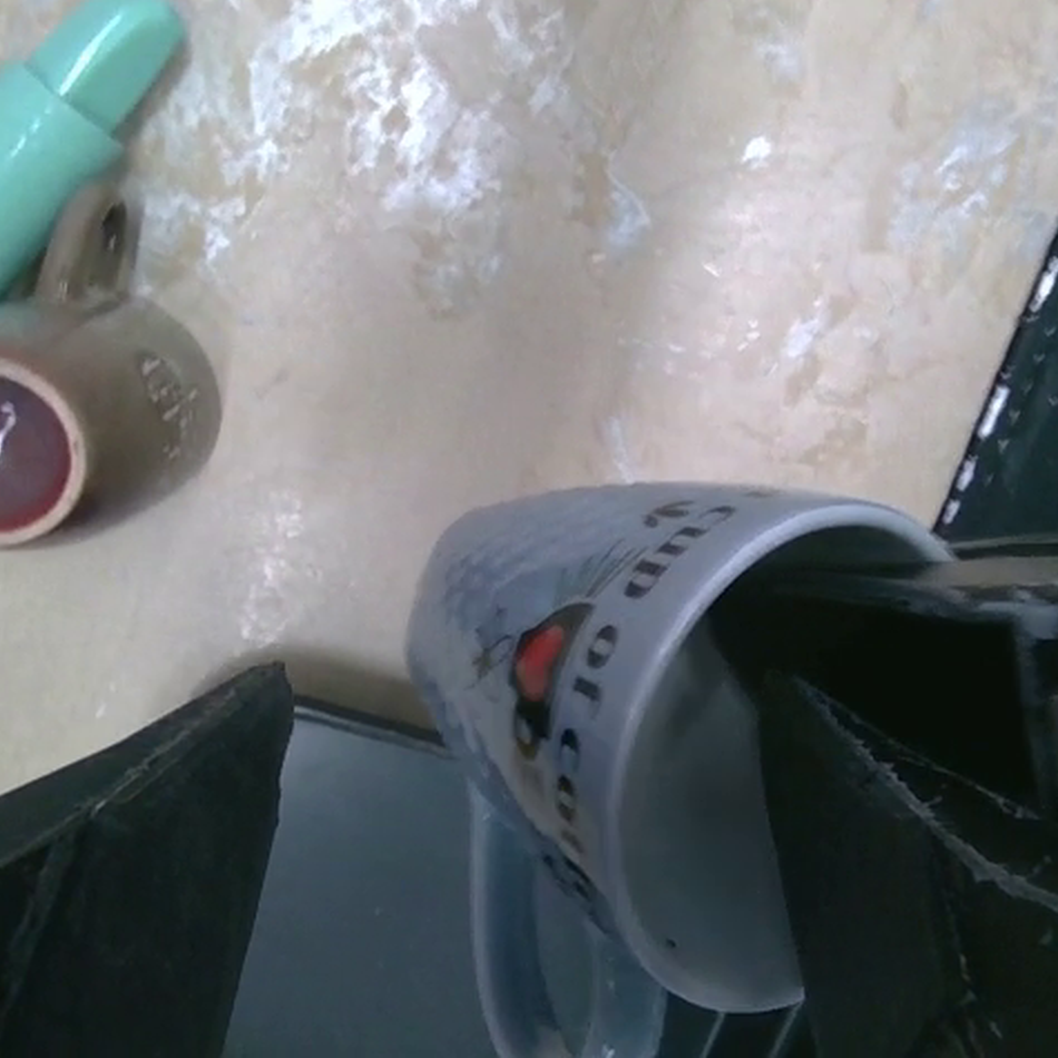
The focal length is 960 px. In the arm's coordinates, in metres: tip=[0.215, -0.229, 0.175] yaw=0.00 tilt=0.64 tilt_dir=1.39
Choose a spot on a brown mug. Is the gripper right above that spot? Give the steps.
Brown mug: at (45, 424)
Going straight down, the gripper lands at: (524, 688)
Error right in the image ≈ -0.094 m
Error up in the image ≈ 0.034 m
Image right, in the arm's axes = (cos(yaw), sin(yaw)) = (cos(0.00), sin(0.00)) = (1.000, 0.000)
Image up, in the arm's axes = (-sin(yaw), cos(yaw)) = (0.000, 1.000)
Move = error right × image right + error up × image up = -0.094 × (1.000, 0.000) + 0.034 × (0.000, 1.000) = (-0.094, 0.034) m
Goal = tip + move = (0.215, -0.229) + (-0.094, 0.034) = (0.121, -0.195) m
Length of the move = √((-0.094)² + 0.034²) = 0.100 m
Lined up (within 0.02 m)? 0.100 ≥ 0.02, so no
